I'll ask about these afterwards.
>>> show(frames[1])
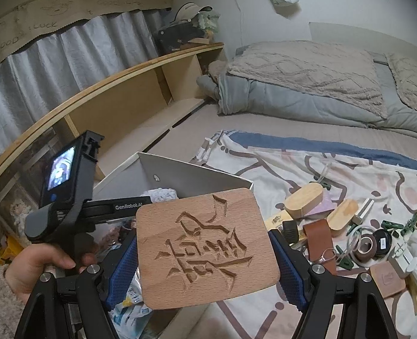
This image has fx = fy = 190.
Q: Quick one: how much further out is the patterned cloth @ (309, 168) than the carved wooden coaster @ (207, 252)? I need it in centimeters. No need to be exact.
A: 30 centimetres
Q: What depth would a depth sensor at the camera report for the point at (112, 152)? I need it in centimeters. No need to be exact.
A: 70 centimetres
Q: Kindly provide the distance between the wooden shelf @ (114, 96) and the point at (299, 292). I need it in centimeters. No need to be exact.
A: 93 centimetres
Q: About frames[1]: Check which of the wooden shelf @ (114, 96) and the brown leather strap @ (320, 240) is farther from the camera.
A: the wooden shelf
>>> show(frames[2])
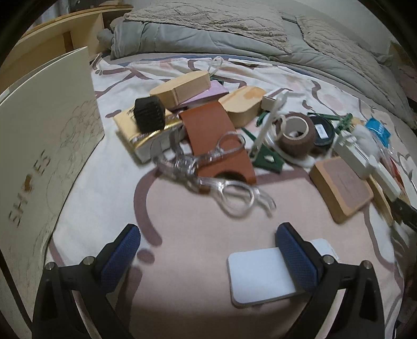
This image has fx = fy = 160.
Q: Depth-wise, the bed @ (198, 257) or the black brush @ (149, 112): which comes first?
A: the bed
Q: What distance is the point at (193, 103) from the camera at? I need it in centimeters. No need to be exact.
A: 19 centimetres
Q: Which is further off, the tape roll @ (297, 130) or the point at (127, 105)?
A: the point at (127, 105)
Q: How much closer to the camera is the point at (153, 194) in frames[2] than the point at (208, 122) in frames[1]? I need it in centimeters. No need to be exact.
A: 62 centimetres
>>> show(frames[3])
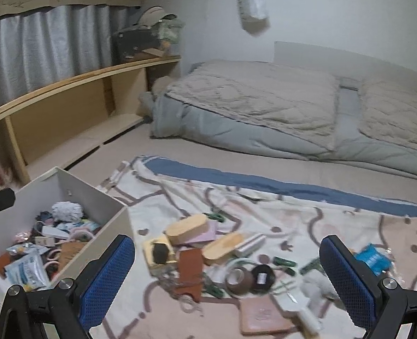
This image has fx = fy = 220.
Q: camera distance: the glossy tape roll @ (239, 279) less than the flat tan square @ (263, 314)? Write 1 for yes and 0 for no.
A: 0
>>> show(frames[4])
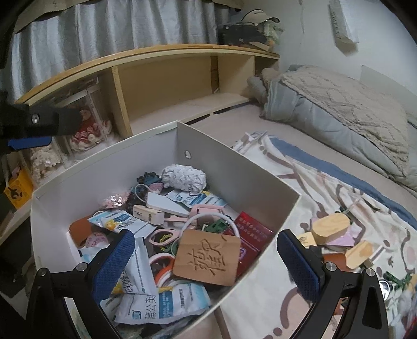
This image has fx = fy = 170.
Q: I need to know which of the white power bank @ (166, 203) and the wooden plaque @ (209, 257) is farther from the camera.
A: the white power bank
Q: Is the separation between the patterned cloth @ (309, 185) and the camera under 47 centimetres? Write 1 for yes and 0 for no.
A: 1
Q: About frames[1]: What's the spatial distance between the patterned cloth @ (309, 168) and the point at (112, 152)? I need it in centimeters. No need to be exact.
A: 72 centimetres
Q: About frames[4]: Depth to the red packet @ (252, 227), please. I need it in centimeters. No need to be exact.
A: 21 centimetres
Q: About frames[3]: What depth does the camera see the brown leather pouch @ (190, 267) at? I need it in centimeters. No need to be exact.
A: 35 centimetres
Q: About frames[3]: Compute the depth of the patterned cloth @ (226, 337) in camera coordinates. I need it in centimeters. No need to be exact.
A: 25 centimetres
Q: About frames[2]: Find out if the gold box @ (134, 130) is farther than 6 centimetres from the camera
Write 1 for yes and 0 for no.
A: 1
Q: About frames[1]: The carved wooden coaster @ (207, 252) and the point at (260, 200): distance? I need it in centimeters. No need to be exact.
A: 31 centimetres
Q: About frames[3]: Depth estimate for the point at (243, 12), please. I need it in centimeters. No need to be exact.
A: 86 centimetres
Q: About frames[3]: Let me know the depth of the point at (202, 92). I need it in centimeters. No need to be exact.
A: 82 centimetres
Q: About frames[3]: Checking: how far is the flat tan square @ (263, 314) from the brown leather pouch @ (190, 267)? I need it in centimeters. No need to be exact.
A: 15 centimetres
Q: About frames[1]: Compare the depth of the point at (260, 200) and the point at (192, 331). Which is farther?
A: the point at (260, 200)
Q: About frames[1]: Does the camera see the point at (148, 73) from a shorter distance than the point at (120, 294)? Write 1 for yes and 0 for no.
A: 0
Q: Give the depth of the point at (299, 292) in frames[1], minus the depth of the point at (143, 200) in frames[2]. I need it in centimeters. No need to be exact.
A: -6 centimetres
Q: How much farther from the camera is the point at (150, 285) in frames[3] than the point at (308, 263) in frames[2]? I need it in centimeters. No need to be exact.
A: 28 centimetres
